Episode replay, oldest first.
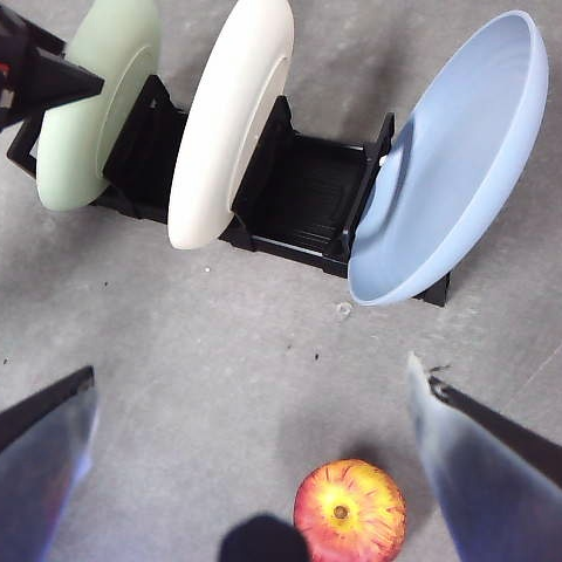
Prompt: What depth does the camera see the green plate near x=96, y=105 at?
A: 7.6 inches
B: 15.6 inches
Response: B: 15.6 inches

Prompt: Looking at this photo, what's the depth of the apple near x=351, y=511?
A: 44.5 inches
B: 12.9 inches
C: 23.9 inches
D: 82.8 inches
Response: B: 12.9 inches

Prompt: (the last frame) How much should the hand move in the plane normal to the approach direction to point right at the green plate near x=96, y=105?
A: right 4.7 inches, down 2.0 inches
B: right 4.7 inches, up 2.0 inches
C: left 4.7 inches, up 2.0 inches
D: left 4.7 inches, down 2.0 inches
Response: C: left 4.7 inches, up 2.0 inches

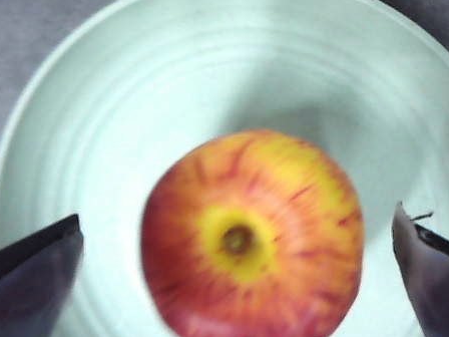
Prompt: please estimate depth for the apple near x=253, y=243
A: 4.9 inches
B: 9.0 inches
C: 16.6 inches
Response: A: 4.9 inches

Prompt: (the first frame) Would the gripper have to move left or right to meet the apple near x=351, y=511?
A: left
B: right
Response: B: right

